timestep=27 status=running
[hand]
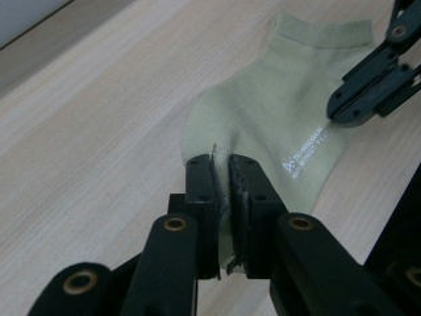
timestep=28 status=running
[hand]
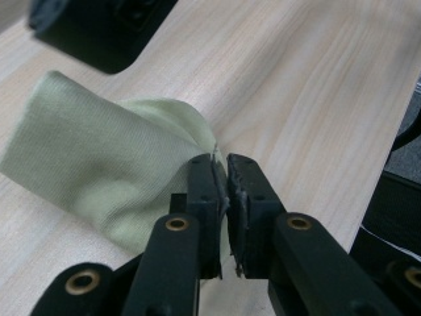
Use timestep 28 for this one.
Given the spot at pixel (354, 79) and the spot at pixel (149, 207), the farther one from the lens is the spot at pixel (354, 79).
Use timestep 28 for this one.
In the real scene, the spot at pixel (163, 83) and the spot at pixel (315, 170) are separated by 91 millimeters, point to point.
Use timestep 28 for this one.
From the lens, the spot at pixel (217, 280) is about 113 millimeters away.
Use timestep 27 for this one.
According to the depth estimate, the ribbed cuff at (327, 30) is 205 millimeters from the camera.
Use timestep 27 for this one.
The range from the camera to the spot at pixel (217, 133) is 127 millimeters.
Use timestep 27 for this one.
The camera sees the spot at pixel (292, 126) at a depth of 172 millimeters.
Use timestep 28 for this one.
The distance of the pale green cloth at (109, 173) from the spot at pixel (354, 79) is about 145 millimeters.
